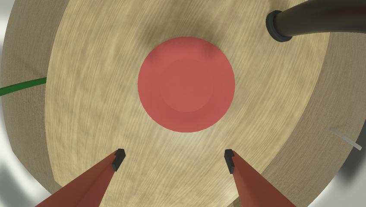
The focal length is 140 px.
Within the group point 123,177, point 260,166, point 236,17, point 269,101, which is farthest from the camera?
point 123,177

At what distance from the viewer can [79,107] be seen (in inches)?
13.99

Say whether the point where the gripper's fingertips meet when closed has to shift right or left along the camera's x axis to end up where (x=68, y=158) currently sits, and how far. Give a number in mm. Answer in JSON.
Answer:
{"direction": "left", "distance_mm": 492}

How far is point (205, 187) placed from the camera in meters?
0.421

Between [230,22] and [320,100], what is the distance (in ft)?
6.204

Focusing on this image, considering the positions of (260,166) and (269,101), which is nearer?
(269,101)

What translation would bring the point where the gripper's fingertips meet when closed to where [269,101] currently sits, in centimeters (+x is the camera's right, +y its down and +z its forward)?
(25.1, -5.2, 21.5)

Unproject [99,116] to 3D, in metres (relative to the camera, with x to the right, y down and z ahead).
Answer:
(-0.251, 0.038, 0.361)

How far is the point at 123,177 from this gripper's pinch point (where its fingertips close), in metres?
0.433

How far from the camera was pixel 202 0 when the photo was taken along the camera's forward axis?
0.890ft

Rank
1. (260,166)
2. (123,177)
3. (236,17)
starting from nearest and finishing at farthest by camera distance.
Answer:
(236,17) → (260,166) → (123,177)

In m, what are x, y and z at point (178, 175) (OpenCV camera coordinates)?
(-0.015, 0.233, 0.407)

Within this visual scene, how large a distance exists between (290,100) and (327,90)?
1.813 meters

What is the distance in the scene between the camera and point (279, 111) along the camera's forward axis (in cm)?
34.0

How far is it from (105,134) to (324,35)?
2.689 ft

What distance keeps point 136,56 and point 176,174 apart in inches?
14.51

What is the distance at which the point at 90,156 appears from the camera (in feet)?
1.337

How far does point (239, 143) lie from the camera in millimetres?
370

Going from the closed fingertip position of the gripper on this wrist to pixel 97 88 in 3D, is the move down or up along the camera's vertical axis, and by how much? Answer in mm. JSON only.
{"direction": "up", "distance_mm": 88}

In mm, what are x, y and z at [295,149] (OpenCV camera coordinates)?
(1503, 609, 1353)

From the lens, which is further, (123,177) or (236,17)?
(123,177)

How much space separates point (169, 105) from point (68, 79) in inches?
13.55

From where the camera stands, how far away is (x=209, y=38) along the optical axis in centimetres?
29.8

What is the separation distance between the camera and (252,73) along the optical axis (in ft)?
1.037

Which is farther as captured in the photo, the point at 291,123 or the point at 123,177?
the point at 123,177

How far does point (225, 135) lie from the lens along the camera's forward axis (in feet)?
1.191

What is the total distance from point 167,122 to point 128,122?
0.381 feet
